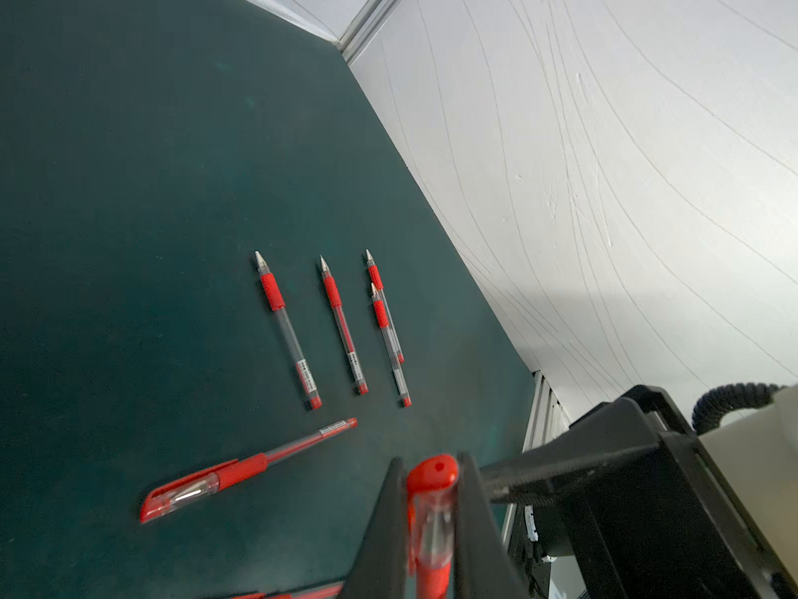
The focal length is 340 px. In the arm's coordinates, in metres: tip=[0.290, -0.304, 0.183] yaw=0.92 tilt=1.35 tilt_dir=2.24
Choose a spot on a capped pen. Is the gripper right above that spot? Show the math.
Capped pen: pixel (240, 470)
Where the gripper would land: (186, 553)
Error right in the picture ~ 0.012 m
Error up in the picture ~ 0.040 m
Picture right, in the arm's axes = (cos(yaw), sin(yaw)) = (cos(0.92), sin(0.92)) = (0.606, 0.796)
Picture up, in the arm's axes = (-sin(yaw), cos(yaw)) = (-0.796, 0.606)
Move = error right * picture right + error up * picture up = 0.012 * (0.606, 0.796) + 0.040 * (-0.796, 0.606) = (-0.025, 0.034) m
Target = tip + move = (0.290, -0.304) + (-0.025, 0.034) = (0.265, -0.270) m
Length of the move = sqrt((-0.025)**2 + 0.034**2) = 0.042 m
Lined up (within 0.02 m)? 0.042 >= 0.02, so no
